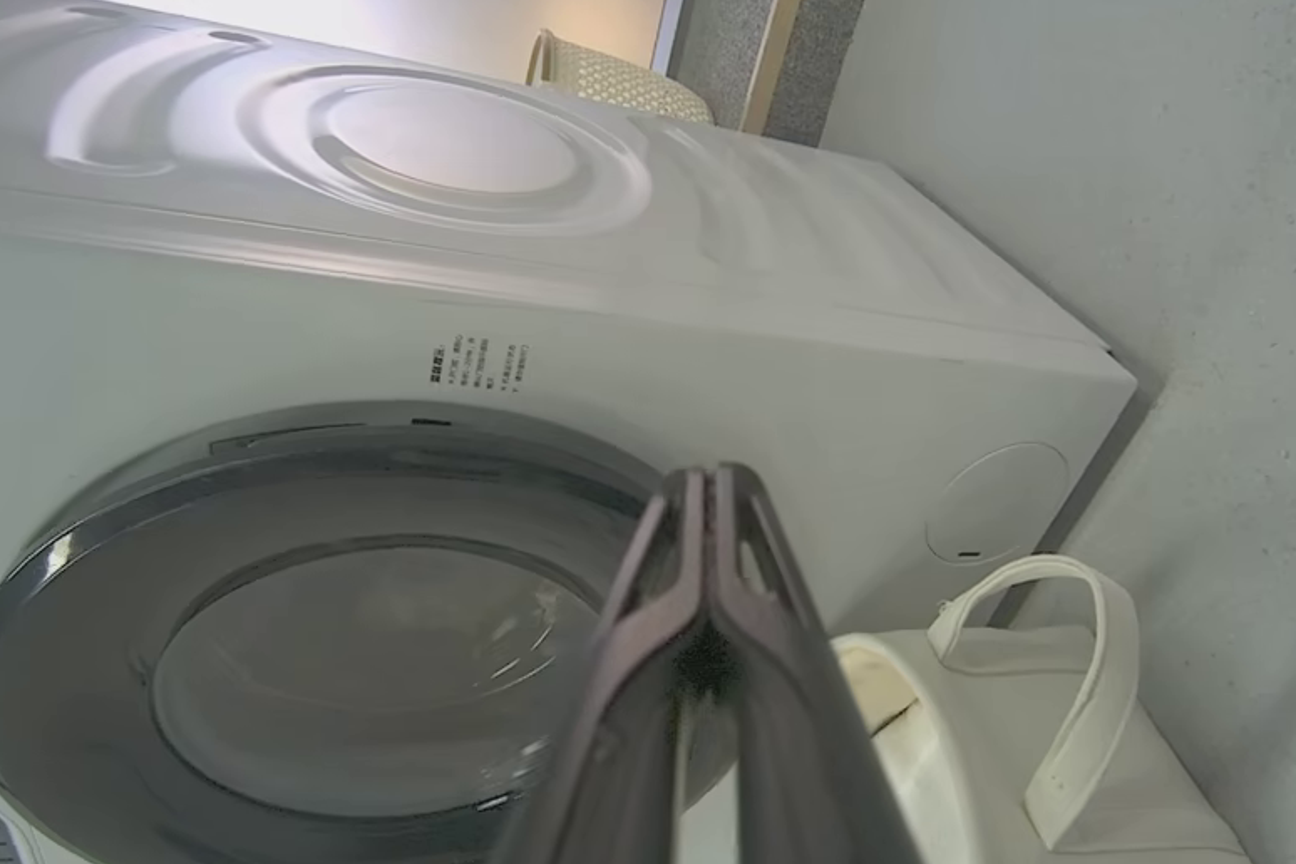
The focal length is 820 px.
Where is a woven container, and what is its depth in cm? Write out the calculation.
Location: (617, 79)
Opposite edges: (531, 56), (700, 98)
Size in pixels = sqrt((700 - 531)**2 + (98 - 56)**2) = 174 px
Physical size ~ 23.8 cm
Distance from the camera = focal length * physical size / size in pixels = 820 * 23.8 / 174 = 112.2 cm
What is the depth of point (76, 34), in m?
0.541
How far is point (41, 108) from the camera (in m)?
0.434
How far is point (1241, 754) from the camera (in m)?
0.472
